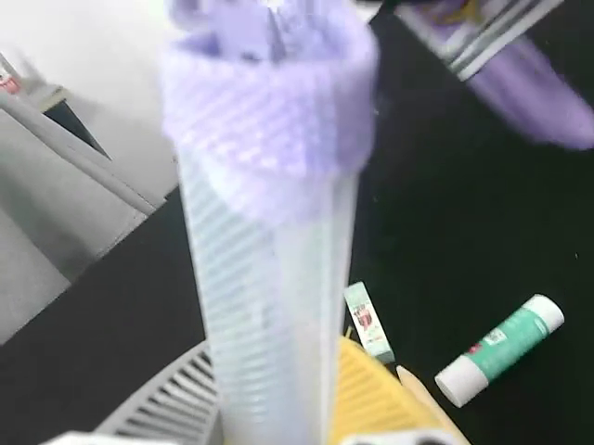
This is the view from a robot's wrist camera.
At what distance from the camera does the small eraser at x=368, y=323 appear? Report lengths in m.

0.300

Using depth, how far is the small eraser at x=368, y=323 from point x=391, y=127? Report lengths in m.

0.229

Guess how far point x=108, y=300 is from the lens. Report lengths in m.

0.442

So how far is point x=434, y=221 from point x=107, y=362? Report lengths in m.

0.312

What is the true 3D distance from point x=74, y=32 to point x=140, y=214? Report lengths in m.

1.165

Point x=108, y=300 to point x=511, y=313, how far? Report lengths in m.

0.372

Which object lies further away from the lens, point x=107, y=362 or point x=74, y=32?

point x=74, y=32

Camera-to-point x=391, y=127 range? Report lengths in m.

0.444

